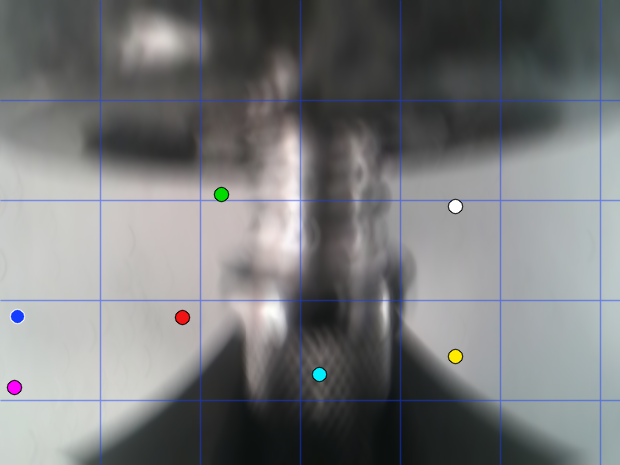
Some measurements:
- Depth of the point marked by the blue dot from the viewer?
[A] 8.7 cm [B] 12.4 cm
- B
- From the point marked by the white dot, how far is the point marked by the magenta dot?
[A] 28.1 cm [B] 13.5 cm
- B
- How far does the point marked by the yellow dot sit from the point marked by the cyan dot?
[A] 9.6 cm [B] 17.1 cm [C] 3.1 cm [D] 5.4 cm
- A
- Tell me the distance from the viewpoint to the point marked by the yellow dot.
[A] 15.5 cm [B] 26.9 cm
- A
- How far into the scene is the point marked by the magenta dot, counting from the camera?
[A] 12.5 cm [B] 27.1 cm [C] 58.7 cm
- A
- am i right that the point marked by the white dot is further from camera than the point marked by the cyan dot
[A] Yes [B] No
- A
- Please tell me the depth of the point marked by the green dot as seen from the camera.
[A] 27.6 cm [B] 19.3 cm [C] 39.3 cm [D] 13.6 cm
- D
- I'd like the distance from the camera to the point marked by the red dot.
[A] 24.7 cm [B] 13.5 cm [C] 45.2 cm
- B
